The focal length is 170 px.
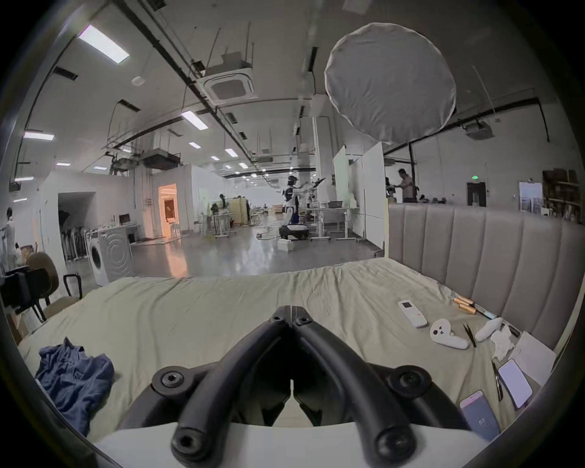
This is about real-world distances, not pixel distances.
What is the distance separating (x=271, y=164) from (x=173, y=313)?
7.745m

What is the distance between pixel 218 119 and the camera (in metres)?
4.057

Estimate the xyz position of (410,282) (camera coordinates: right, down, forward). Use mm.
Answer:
(534, 222, 652)

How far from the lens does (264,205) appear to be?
7311 mm

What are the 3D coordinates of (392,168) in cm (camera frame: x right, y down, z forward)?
(531.5, -351.9, 779.2)

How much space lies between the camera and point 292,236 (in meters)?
4.035

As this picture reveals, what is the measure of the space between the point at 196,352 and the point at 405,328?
617 mm

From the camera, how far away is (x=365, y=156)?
115.18 inches

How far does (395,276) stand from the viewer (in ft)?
2.447

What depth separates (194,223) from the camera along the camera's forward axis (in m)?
6.277

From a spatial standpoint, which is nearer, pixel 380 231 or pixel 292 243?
pixel 380 231

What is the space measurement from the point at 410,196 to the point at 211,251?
4.813 m

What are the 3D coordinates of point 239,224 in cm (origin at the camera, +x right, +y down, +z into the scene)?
(-223.0, -41.3, 705.9)

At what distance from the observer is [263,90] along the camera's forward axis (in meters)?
4.526

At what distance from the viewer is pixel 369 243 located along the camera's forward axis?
3.335m

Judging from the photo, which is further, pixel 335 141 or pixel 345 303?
pixel 335 141

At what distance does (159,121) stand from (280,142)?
5.282 m

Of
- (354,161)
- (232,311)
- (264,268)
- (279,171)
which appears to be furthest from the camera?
(279,171)

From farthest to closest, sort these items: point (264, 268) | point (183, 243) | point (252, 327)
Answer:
point (183, 243), point (264, 268), point (252, 327)

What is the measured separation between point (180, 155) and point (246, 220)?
14.076ft

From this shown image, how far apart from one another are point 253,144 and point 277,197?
293.6cm

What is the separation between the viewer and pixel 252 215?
7.074 metres

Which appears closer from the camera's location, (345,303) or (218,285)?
(345,303)
